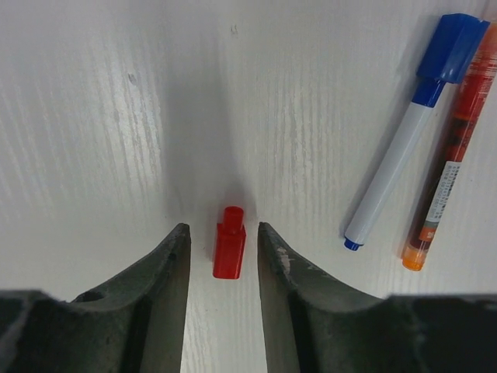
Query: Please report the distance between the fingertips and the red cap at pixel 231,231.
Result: 0.004 meters.
